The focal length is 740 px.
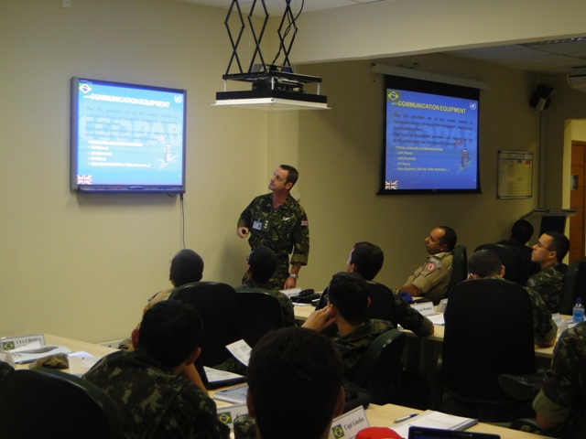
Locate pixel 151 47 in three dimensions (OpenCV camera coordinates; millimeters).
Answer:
(-1126, -1374, 5898)

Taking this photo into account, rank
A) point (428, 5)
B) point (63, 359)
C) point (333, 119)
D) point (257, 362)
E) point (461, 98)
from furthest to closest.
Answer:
point (461, 98)
point (333, 119)
point (428, 5)
point (63, 359)
point (257, 362)

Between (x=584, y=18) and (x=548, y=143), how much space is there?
19.0 ft

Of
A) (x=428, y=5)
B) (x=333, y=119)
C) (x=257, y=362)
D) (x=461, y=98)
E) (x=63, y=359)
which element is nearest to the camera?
(x=257, y=362)

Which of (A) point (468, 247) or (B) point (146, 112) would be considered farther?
(A) point (468, 247)

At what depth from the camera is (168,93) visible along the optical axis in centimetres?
597

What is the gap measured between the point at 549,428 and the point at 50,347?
229 cm

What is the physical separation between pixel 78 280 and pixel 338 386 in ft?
14.3

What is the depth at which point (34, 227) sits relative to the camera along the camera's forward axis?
17.1 ft

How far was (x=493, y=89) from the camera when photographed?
9547 millimetres

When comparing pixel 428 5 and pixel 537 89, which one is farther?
pixel 537 89

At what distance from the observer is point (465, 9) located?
5.61 meters

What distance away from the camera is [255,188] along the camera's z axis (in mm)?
6816

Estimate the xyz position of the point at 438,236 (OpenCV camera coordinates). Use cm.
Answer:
(108, 13, 550)

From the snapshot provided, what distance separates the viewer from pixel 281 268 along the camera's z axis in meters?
6.05

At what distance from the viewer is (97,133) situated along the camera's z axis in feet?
18.0

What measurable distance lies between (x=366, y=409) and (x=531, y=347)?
1.29 metres

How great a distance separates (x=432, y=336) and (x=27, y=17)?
3449mm

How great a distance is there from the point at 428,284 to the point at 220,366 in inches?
91.5

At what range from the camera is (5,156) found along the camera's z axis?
199 inches

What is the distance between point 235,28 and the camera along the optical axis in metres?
6.55

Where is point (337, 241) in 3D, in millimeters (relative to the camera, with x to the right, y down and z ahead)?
(444, 225, 7414)
